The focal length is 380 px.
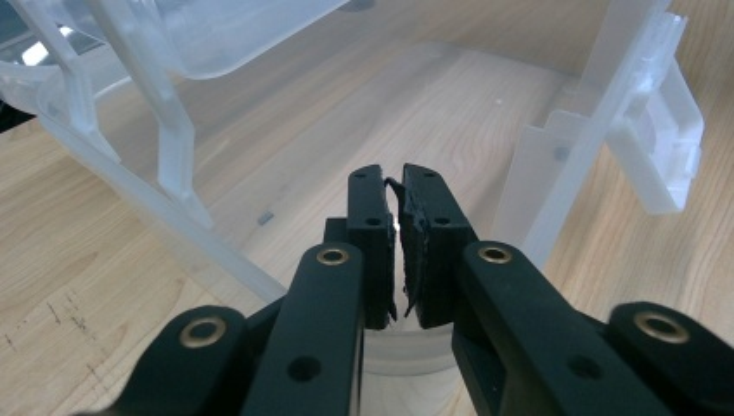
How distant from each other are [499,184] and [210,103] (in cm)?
24.1

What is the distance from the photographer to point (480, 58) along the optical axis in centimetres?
34.1

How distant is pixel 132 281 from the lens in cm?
20.5

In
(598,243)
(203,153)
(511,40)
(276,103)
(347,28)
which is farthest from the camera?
(347,28)

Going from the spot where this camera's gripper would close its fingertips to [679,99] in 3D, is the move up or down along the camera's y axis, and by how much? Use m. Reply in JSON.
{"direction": "up", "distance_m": 0.055}

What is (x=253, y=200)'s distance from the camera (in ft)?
0.79

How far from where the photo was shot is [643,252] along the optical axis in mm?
201

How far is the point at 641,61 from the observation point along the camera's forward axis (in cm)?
13.9

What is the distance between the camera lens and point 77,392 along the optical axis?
0.552 feet

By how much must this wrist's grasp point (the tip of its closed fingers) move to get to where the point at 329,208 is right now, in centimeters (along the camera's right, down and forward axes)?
(-3.3, -0.2, 12.1)

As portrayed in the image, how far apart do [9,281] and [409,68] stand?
0.32m

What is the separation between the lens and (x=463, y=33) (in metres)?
0.38

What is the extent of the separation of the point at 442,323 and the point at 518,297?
0.03 metres

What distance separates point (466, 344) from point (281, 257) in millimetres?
150

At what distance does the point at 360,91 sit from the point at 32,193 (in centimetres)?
24.9

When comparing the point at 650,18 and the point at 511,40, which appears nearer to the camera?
the point at 650,18

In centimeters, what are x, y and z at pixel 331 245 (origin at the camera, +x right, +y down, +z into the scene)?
(-0.8, 0.8, 8.0)

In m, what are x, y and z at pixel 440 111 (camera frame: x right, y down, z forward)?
(0.057, -0.075, 0.291)

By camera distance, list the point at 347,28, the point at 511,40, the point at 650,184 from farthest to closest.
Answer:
the point at 347,28
the point at 511,40
the point at 650,184

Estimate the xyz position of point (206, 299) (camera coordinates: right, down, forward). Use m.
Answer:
(-0.084, 0.047, 0.195)

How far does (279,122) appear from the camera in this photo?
0.29 m

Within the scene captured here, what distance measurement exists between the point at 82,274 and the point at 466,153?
9.68 inches

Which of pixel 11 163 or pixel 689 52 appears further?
pixel 689 52

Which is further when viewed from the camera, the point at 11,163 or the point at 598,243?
the point at 11,163

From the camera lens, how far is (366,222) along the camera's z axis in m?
0.09

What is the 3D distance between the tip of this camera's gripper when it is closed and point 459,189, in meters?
0.14

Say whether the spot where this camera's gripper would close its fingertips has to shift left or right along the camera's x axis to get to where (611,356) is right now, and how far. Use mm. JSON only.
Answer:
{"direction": "right", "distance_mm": 24}
